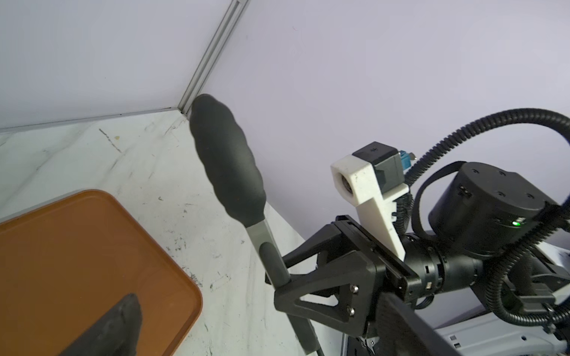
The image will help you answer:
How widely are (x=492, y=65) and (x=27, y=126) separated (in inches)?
36.79

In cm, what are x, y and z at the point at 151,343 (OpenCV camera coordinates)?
(-18.2, 20.9, 33.9)

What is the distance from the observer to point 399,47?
61.0 cm

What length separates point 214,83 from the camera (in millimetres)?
771

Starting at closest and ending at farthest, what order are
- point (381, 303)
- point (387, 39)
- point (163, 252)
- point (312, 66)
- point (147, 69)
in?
point (381, 303) < point (163, 252) < point (147, 69) < point (387, 39) < point (312, 66)

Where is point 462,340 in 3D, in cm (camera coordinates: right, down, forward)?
(30.0, 25.7, 47.4)

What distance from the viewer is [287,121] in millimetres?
741

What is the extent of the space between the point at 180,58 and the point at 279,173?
41.7cm

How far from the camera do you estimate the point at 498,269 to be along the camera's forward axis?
0.799 ft

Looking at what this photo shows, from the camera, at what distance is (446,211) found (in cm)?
24.4

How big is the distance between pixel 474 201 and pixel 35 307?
0.468m

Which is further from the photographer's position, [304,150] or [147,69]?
[304,150]

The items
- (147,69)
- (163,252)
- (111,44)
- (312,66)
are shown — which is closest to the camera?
(163,252)

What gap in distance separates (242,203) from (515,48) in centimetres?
69.1

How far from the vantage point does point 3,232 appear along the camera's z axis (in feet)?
0.975

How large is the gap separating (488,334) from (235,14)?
838mm

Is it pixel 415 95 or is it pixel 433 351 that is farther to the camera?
pixel 415 95

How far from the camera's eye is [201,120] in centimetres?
16.1

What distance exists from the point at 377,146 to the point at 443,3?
54.5cm

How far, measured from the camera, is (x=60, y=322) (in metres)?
0.287

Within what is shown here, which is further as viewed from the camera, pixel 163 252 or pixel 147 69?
pixel 147 69

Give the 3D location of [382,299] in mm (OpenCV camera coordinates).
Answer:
(36, 42, 99)

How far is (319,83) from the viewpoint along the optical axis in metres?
0.683
